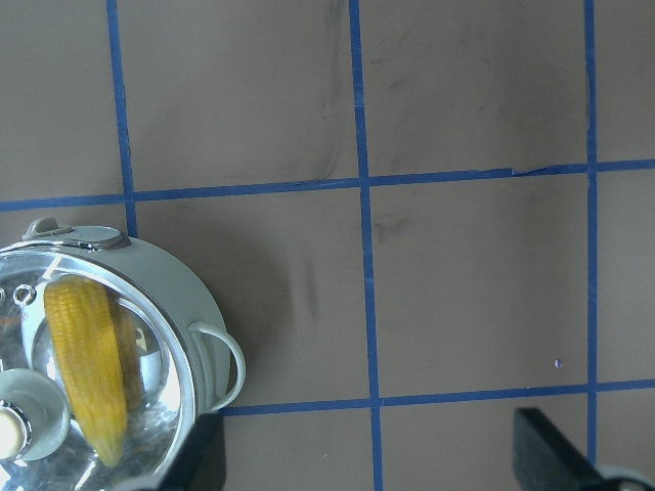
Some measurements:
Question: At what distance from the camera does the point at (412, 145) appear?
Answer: about 485mm

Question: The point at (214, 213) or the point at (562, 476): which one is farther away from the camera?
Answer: the point at (214, 213)

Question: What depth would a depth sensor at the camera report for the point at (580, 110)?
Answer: about 483mm

